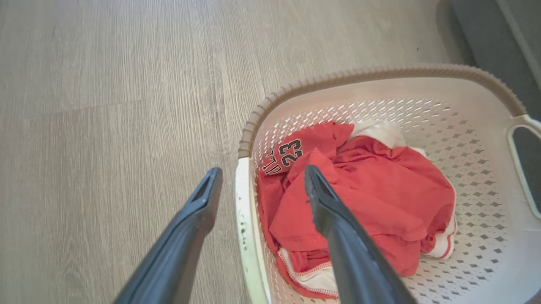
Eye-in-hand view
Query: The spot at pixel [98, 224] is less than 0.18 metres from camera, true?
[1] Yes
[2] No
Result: 2
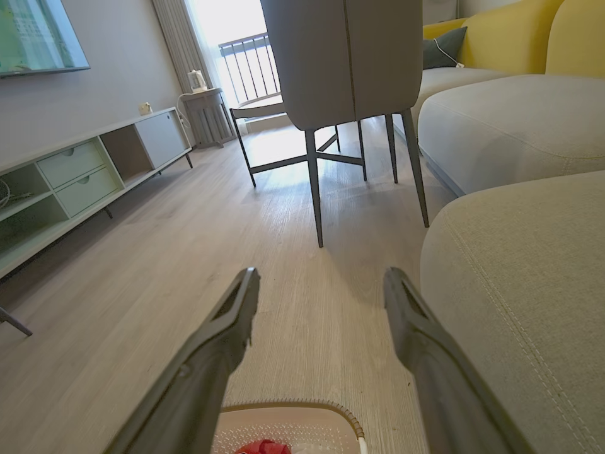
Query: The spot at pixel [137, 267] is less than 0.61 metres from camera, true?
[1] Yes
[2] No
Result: 2
